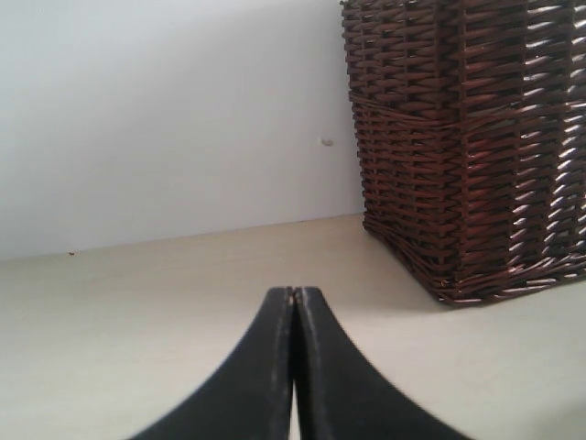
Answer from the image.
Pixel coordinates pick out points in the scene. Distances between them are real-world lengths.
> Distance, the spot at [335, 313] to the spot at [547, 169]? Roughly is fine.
Roughly 25 cm
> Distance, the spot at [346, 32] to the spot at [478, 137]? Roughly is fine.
Roughly 24 cm
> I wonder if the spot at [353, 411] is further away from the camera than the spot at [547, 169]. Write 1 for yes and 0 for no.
0
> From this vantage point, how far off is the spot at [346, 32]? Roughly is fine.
Roughly 56 cm
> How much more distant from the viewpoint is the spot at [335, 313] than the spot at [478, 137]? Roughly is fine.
Roughly 9 cm
